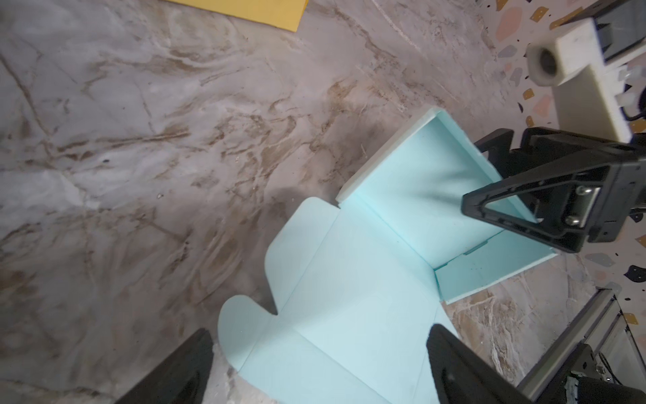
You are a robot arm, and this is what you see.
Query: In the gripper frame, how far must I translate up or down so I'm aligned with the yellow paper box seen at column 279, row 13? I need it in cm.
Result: up: 16
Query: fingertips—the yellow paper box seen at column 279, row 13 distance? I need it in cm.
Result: 29
